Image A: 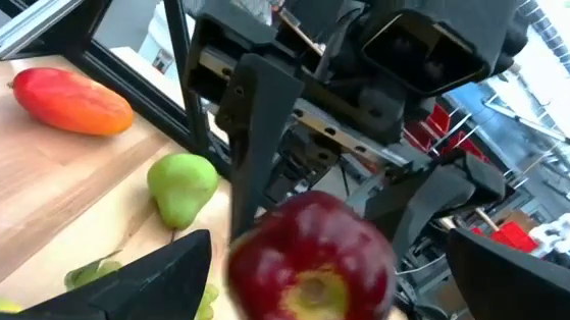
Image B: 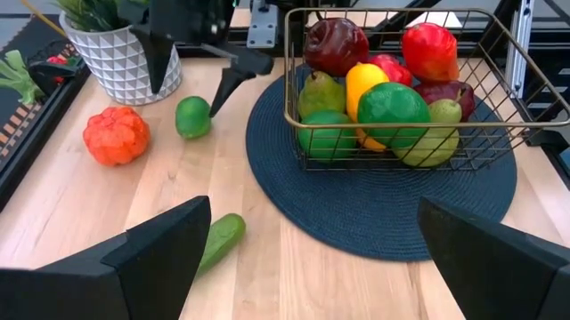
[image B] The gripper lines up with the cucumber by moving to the left.
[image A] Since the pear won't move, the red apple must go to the left in the image to meet it.
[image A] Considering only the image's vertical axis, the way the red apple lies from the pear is down.
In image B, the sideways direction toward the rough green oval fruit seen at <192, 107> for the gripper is left.
